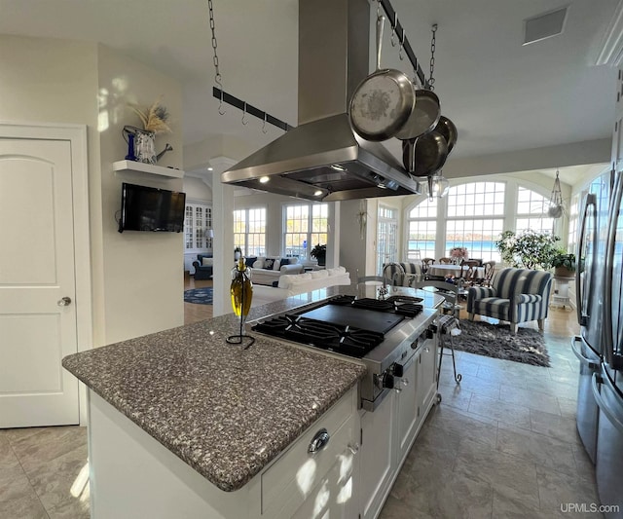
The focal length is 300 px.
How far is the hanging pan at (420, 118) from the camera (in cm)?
166.6
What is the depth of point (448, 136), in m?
2.031
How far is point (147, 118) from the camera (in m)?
2.445
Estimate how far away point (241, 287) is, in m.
1.399
